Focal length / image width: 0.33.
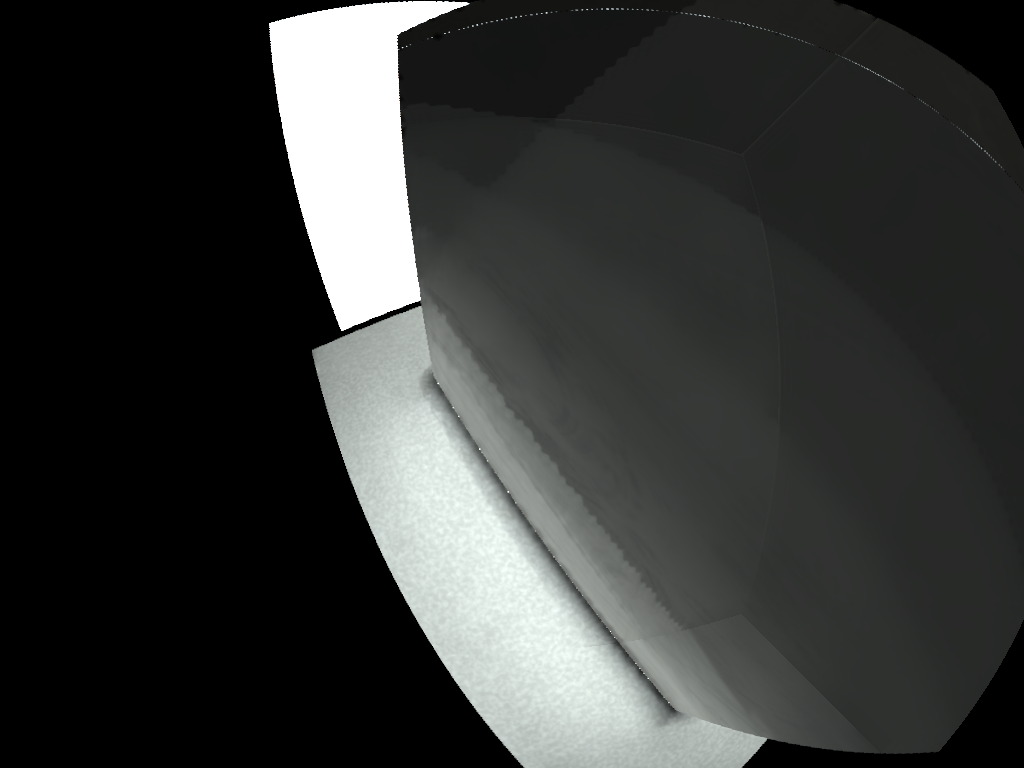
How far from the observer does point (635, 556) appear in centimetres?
148.2

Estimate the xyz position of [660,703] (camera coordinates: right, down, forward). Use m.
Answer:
(1.314, 2.826, 1.842)

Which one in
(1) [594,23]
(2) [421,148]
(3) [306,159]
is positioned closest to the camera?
(1) [594,23]

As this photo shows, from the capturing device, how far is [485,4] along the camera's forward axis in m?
0.68

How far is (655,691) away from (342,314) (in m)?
5.75

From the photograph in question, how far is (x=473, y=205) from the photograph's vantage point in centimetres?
146.6

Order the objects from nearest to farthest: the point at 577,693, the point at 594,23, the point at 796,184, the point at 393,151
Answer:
the point at 796,184, the point at 594,23, the point at 577,693, the point at 393,151

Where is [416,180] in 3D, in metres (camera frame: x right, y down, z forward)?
(-0.646, -1.377, 1.954)

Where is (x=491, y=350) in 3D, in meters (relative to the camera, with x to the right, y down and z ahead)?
(-0.123, -0.201, 2.025)

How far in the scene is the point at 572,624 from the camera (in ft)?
7.82

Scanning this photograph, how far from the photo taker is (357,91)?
7.744ft

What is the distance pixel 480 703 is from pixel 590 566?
1579 millimetres

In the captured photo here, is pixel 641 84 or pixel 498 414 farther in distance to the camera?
pixel 498 414

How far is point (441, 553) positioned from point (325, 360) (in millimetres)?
2908

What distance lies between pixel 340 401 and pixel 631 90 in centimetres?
397.6

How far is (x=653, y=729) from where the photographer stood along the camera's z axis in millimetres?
1674

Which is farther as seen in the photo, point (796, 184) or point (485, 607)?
point (485, 607)

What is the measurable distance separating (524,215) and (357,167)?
124.97 inches

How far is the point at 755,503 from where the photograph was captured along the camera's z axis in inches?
29.67

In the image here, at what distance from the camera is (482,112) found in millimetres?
1062

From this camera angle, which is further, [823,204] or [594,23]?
[594,23]

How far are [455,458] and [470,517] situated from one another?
63.8cm

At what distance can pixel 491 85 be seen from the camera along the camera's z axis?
93.3 centimetres
